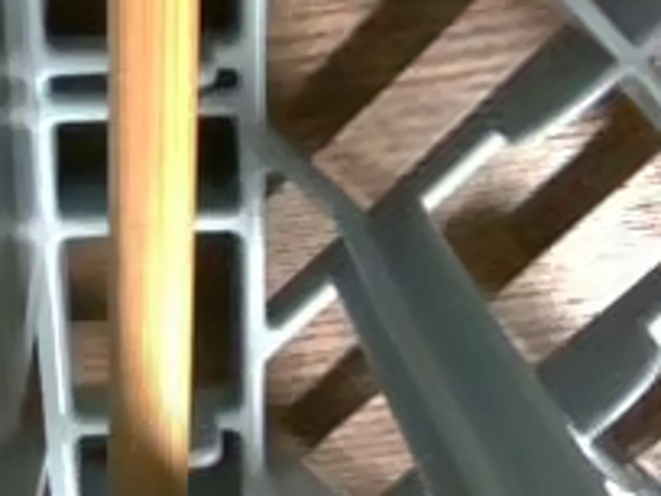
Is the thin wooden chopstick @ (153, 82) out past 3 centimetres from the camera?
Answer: Yes
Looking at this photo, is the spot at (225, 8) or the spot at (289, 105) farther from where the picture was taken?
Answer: The spot at (289, 105)
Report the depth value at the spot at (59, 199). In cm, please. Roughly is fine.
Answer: About 13 centimetres
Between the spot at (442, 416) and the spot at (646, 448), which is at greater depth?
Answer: The spot at (646, 448)
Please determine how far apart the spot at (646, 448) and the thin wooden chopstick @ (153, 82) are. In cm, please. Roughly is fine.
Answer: About 14 centimetres
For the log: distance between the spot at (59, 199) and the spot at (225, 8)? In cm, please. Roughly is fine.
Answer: About 3 centimetres
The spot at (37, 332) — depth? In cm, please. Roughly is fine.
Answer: About 14 centimetres
